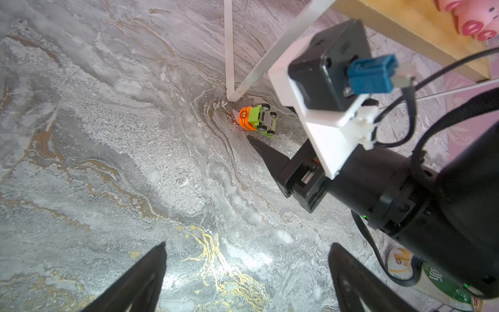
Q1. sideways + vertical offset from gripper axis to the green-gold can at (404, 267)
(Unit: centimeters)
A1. Right 31cm, then down 25cm.

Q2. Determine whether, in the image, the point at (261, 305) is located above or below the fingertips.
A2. Below.

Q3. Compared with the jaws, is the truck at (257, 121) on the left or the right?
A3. Right.

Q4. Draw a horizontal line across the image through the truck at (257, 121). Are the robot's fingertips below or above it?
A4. Below.

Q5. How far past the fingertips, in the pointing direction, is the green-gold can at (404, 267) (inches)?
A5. About 6in.

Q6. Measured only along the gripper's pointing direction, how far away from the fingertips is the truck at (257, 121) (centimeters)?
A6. About 15cm.

